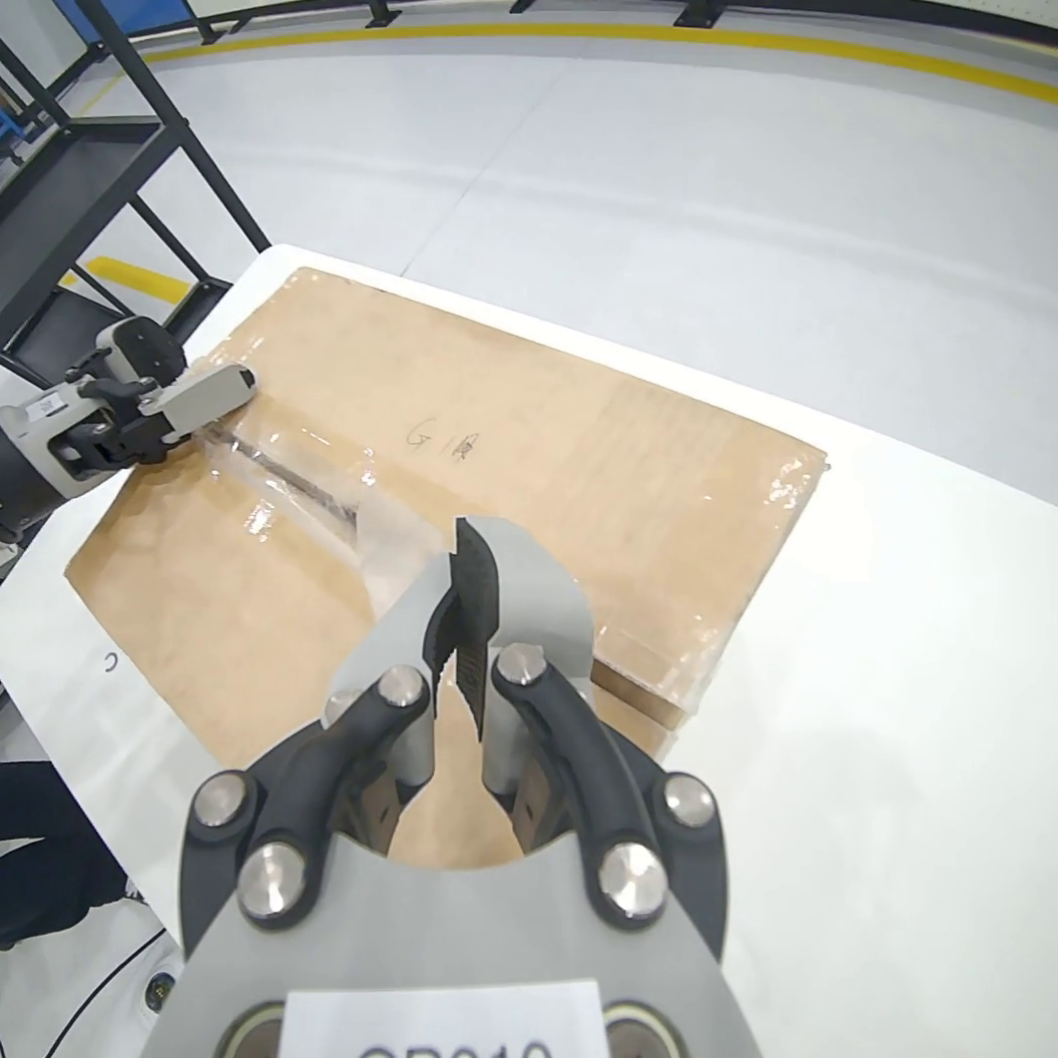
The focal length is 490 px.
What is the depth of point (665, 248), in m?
1.187
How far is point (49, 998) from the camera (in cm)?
106.6
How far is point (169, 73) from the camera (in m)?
2.533
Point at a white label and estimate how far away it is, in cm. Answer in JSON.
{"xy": [515, 1019], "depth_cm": 5.3}
